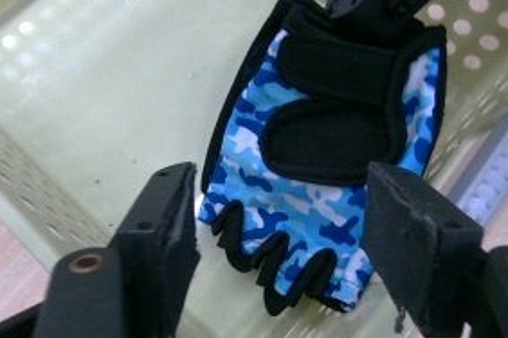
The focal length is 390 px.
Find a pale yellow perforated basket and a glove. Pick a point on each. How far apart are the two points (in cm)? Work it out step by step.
Pale yellow perforated basket: pixel (54, 53), depth ≈ 24.3 cm
Glove: pixel (334, 105), depth ≈ 15.4 cm
Offset in the image plane ≈ 16.2 cm
Depth offset = 24.3 − 15.4 = 8.9 cm
Distance = √(offset in the image plane² + depth offset²) = √(16.2² + 8.9²) = 18.5 cm
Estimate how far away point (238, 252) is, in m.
0.165
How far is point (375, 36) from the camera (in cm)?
14.7
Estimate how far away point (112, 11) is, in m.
0.254
